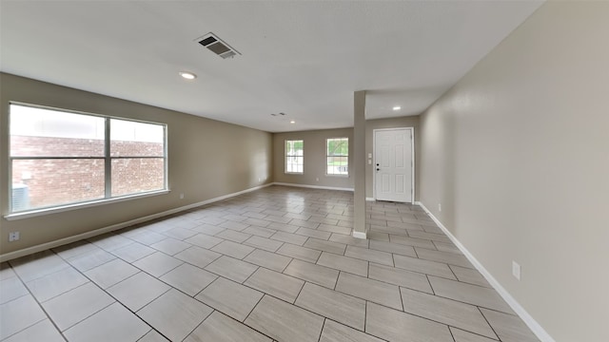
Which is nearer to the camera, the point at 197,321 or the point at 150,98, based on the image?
the point at 197,321

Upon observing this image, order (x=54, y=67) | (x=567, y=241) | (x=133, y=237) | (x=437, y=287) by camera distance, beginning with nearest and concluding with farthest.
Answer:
(x=567, y=241), (x=437, y=287), (x=54, y=67), (x=133, y=237)

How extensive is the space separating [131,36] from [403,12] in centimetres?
226

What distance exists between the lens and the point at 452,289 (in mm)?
1755

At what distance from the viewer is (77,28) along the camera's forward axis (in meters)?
1.52

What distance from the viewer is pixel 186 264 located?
85.7 inches

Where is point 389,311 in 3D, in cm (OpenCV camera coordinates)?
(71, 117, 153)

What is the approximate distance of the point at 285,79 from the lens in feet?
8.24

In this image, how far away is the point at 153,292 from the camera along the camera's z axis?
174cm

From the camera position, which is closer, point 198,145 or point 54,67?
point 54,67

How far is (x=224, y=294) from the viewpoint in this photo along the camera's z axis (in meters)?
1.72

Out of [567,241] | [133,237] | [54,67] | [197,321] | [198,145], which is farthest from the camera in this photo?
[198,145]

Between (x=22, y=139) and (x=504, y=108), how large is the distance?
559 cm

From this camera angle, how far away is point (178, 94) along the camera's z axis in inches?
121

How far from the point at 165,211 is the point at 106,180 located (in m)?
1.17

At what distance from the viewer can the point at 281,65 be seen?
2115 millimetres

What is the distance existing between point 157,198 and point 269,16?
164 inches

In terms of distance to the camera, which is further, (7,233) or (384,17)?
(7,233)

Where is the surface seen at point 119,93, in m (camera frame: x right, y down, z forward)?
(-3.03, -1.27, 3.01)

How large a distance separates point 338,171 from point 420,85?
4.28 m

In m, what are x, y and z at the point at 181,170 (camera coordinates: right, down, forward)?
(-2.91, -0.01, 4.34)

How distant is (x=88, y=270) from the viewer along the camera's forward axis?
2.08 metres

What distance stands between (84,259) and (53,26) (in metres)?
2.53
